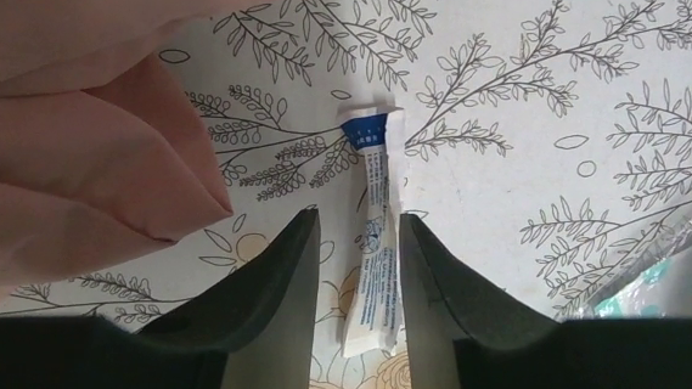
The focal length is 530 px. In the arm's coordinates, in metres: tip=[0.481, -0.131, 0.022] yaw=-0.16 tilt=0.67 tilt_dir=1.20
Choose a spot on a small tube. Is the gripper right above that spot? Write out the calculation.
Small tube: pixel (371, 125)
Spot straight below the gripper: (354, 206)
Error right in the image ≈ 0.005 m
Error up in the image ≈ 0.025 m
Image right, in the arm's axes = (cos(yaw), sin(yaw)) = (cos(-0.16), sin(-0.16)) = (0.987, -0.159)
Image up, in the arm's axes = (-sin(yaw), cos(yaw)) = (0.159, 0.987)
Move = error right × image right + error up × image up = 0.005 × (0.987, -0.159) + 0.025 × (0.159, 0.987) = (0.009, 0.024) m
New position = tip + move = (0.481, -0.131) + (0.009, 0.024) = (0.490, -0.107) m
Distance to move = √(0.009² + 0.024²) = 0.026 m
Lined up (within 0.02 m)? 0.026 ≥ 0.02, so no
